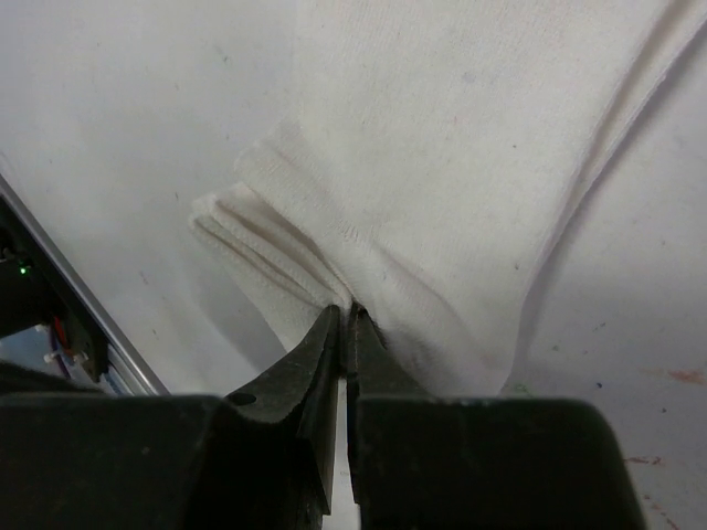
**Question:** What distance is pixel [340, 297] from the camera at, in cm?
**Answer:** 14.1 cm

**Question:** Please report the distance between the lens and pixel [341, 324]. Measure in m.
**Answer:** 0.128 m

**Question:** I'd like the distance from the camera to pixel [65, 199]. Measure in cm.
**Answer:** 29.5 cm

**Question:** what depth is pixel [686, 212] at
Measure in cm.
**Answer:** 8.0 cm

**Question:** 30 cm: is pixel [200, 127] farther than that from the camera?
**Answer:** No

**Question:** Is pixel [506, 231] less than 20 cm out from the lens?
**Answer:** Yes

